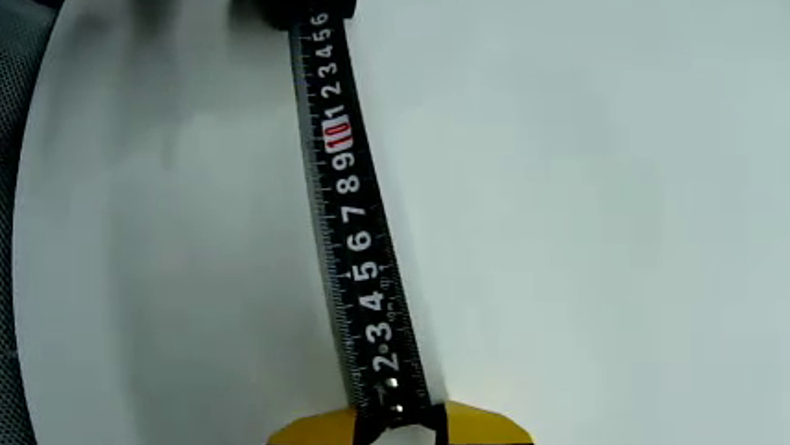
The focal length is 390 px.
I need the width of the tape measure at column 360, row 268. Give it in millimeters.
24 mm.
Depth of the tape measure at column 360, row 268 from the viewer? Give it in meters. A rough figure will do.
0.12 m.
